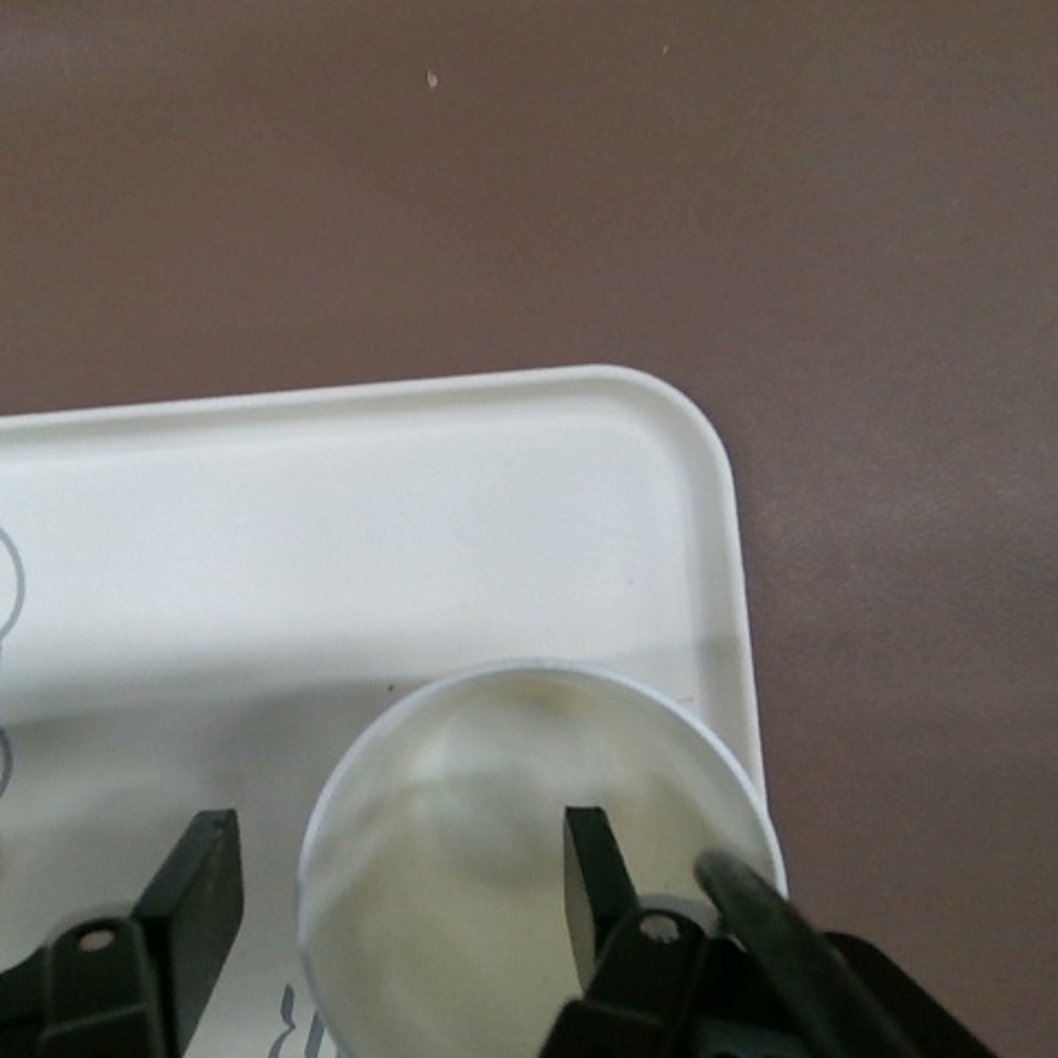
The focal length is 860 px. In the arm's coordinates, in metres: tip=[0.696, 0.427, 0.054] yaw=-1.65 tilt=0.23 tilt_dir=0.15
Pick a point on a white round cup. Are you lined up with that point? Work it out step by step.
White round cup: pixel (433, 915)
Where the gripper would land: (416, 803)
Gap right in the picture ≈ 0.004 m
Gap up in the picture ≈ -0.024 m
Picture right, in the arm's axes = (cos(yaw), sin(yaw)) = (cos(-1.65), sin(-1.65)) = (-0.079, -0.997)
Picture up, in the arm's axes = (-sin(yaw), cos(yaw)) = (0.997, -0.079)
Move = gap right × picture right + gap up × picture up = 0.004 × (-0.079, -0.997) + (-0.024) × (0.997, -0.079) = (-0.024, -0.002) m
Target = tip + move = (0.696, 0.427) + (-0.024, -0.002) = (0.672, 0.425) m
Length of the move = √((-0.024)² + (-0.002)²) = 0.024 m
Lined up (within 0.02 m)? 0.024 ≥ 0.02, so no
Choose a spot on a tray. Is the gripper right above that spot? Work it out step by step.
Tray: pixel (157, 607)
Where the gripper would land: (416, 803)
Gap right in the picture ≈ -0.069 m
Gap up in the picture ≈ 0.047 m
Picture right, in the arm's axes = (cos(yaw), sin(yaw)) = (cos(-1.65), sin(-1.65)) = (-0.079, -0.997)
Picture up, in the arm's axes = (-sin(yaw), cos(yaw)) = (0.997, -0.079)
Move = gap right × picture right + gap up × picture up = -0.069 × (-0.079, -0.997) + 0.047 × (0.997, -0.079) = (0.052, 0.065) m
Target = tip + move = (0.696, 0.427) + (0.052, 0.065) = (0.748, 0.492) m
Length of the move = √(0.052² + 0.065²) = 0.083 m
Lined up (within 0.02 m)? 0.083 ≥ 0.02, so no
